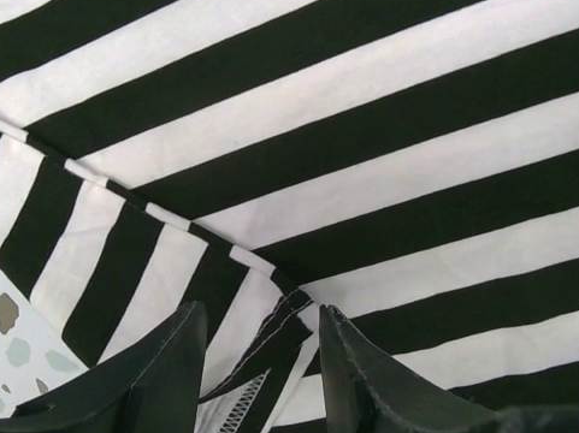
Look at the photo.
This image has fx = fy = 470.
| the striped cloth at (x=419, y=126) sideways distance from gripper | right by 0.056 m |
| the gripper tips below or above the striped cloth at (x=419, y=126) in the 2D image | below |
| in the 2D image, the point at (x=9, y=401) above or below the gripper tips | below |
